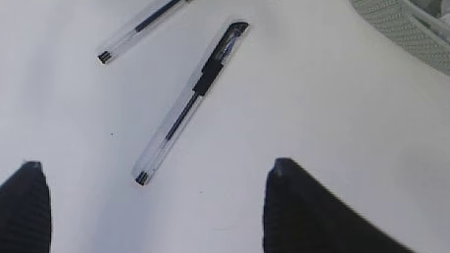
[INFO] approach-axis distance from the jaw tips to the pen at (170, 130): 22.4 cm
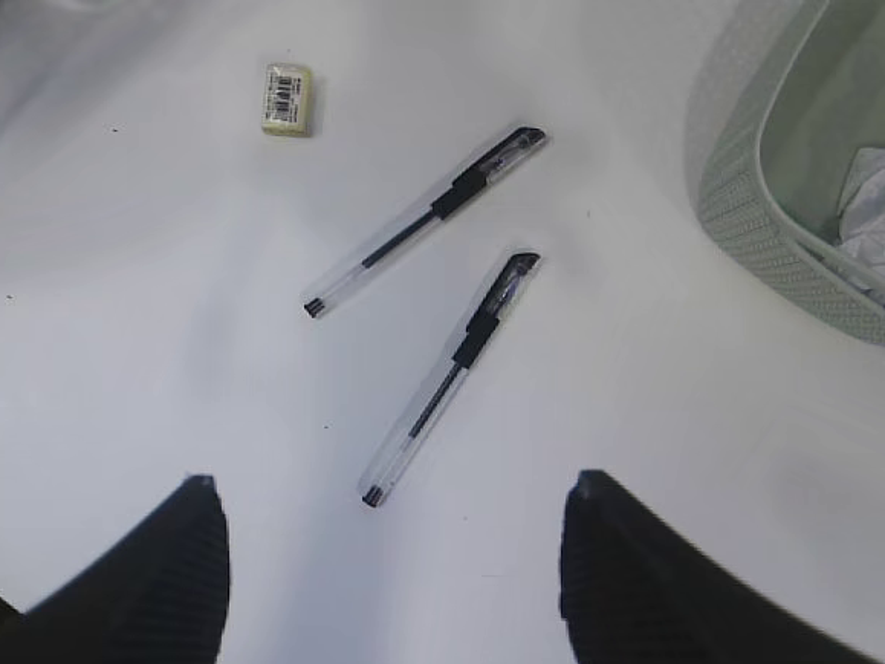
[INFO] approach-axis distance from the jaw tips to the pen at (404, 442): 22.1 cm
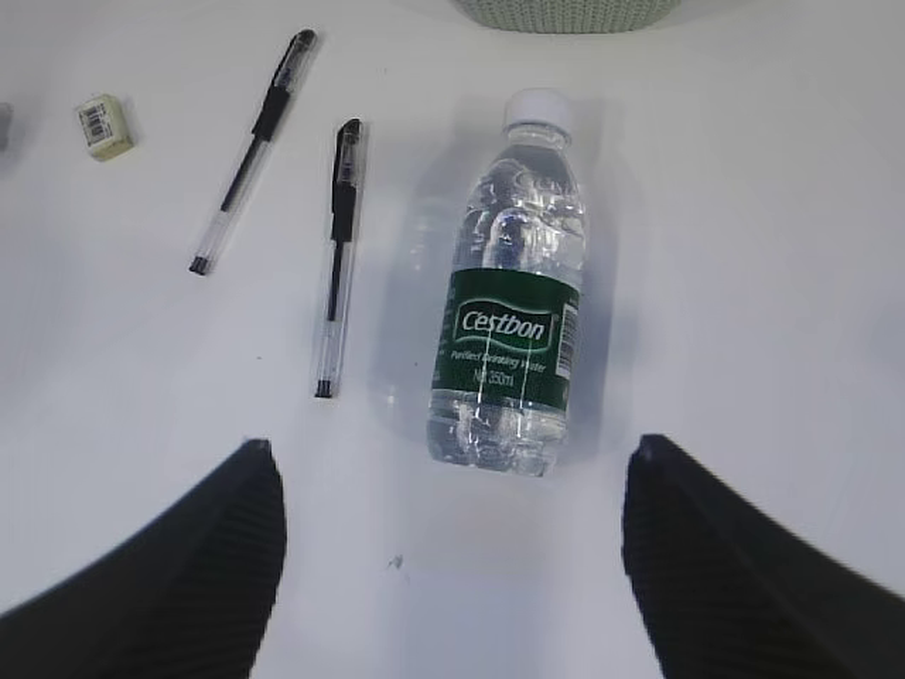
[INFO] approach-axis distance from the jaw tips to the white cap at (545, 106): 23.2 cm
